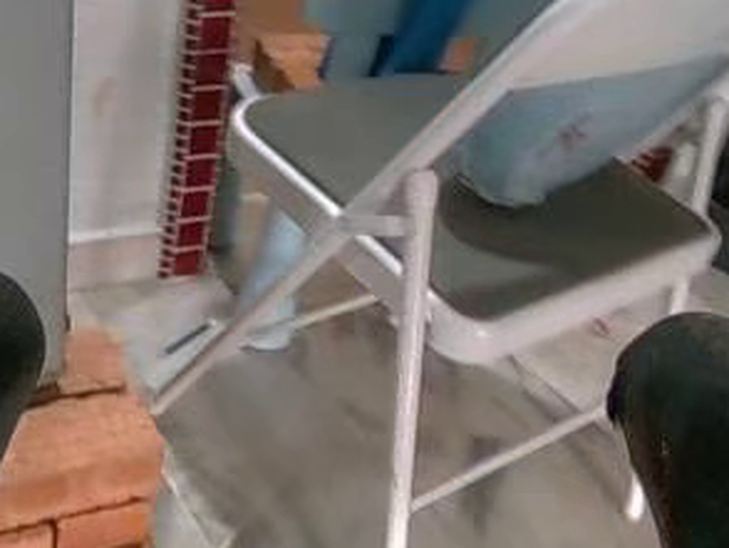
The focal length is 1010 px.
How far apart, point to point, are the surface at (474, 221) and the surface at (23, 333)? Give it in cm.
85.4 cm

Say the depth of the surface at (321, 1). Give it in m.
1.099 m

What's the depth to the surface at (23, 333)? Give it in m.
0.100 m

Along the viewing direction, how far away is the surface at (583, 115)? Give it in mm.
863 mm

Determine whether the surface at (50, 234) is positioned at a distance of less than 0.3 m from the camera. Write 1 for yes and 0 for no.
0

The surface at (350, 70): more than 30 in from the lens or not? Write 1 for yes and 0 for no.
1

